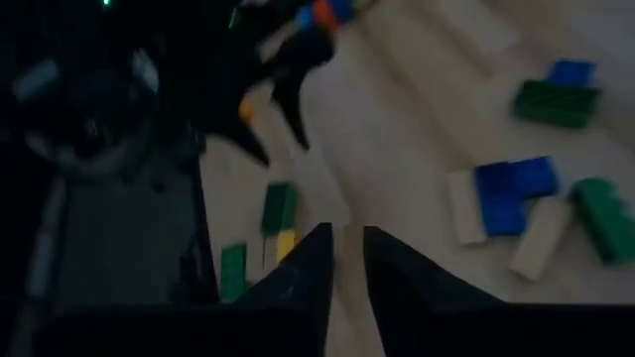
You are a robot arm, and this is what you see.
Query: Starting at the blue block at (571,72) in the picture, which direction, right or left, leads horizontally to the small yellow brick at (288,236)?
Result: left
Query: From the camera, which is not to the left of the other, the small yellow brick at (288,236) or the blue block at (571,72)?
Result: the blue block
